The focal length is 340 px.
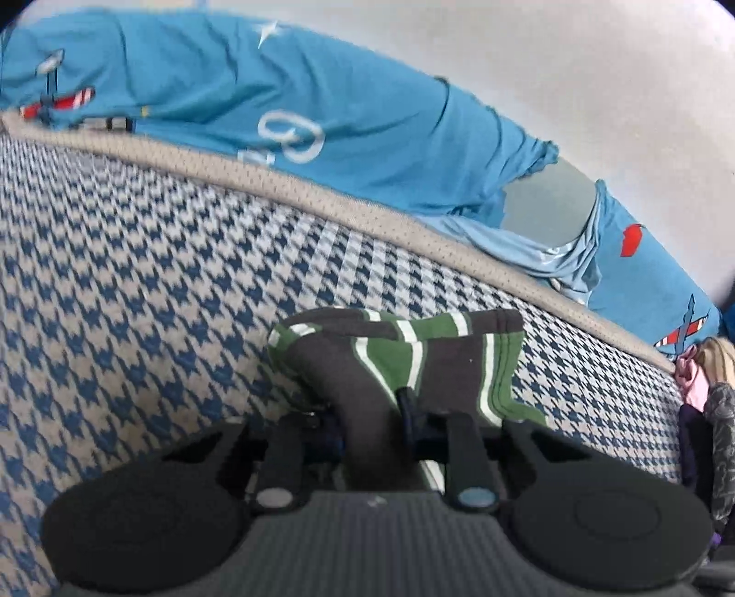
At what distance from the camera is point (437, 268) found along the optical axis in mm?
336

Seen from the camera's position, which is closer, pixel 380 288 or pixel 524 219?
pixel 380 288

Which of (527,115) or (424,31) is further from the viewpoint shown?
(527,115)

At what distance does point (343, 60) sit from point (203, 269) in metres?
0.248

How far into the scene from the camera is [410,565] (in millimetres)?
44

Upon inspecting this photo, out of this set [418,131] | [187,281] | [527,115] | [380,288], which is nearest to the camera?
[187,281]

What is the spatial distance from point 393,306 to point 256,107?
24.4 centimetres

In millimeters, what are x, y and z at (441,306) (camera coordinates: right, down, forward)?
(57, -10, 296)

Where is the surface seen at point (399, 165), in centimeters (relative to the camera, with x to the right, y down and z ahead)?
(2.5, -15.5, 32.5)

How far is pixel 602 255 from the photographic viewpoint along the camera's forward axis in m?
0.391

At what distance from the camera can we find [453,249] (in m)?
0.345

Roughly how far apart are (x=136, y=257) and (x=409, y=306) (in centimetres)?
21.6

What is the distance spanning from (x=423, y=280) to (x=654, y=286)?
428mm

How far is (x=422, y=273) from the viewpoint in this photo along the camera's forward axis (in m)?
0.319

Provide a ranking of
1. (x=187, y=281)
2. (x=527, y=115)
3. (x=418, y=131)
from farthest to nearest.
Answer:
(x=527, y=115) → (x=418, y=131) → (x=187, y=281)

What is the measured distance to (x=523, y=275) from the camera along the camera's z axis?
1.222 ft

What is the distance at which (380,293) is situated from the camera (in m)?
0.275

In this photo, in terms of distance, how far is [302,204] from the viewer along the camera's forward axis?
30.6 centimetres

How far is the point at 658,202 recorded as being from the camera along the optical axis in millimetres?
403

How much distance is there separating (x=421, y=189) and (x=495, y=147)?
9.8 cm

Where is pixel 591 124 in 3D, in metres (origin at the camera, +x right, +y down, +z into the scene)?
(0.298, -0.268, 0.348)

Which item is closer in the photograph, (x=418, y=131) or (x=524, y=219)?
(x=418, y=131)

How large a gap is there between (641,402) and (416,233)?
37.6 cm
